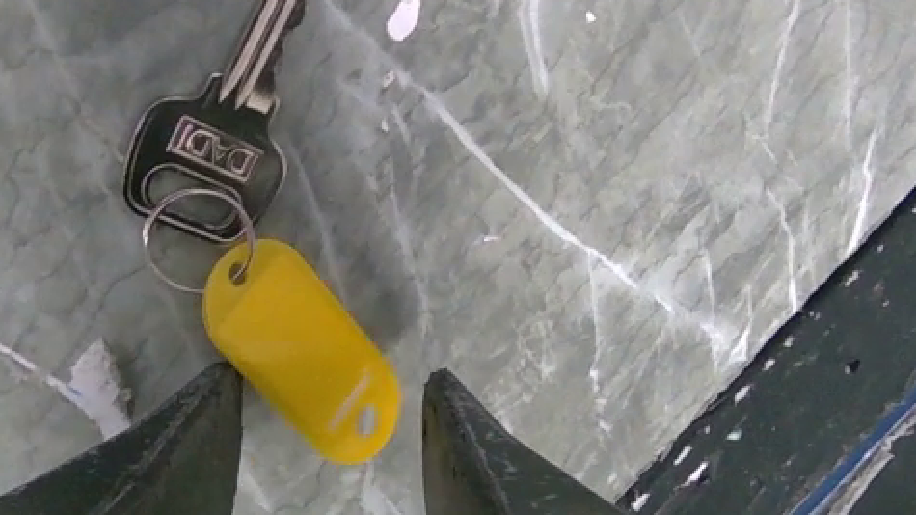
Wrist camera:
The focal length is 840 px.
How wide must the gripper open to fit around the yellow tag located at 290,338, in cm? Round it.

2 centimetres

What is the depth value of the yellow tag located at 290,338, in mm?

140 millimetres

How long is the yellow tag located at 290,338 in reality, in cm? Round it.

4 centimetres

